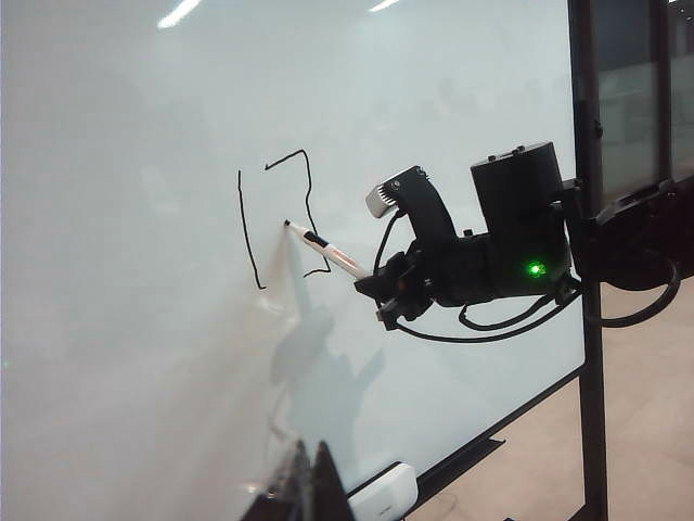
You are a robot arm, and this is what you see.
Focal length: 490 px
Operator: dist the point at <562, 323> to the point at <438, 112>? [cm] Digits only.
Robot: 45.9
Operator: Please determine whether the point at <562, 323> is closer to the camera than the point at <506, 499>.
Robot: Yes
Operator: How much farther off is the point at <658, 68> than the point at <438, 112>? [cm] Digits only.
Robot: 301.3
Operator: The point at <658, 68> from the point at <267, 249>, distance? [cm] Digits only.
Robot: 414.8
